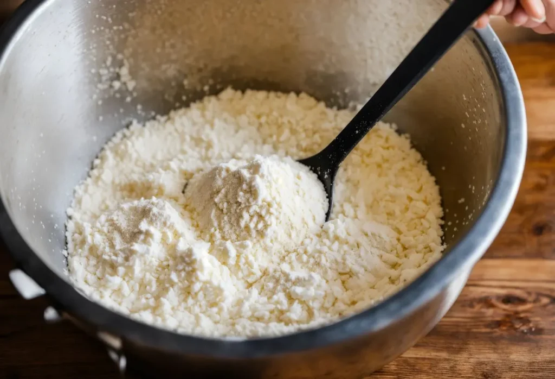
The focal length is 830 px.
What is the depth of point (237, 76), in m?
0.467
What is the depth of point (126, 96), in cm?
44.9
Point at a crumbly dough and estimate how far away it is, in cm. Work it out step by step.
Location: (250, 219)
Endpoints: (66, 228), (441, 208)
Size in the image = sqrt((441 - 66)^2 + (228 - 208)^2) = 376 px
Real size: about 17.5 cm
Distance = focal length * real size / size in the image = 830 * 17.5 / 376 = 38.6 cm
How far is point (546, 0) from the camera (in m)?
0.376
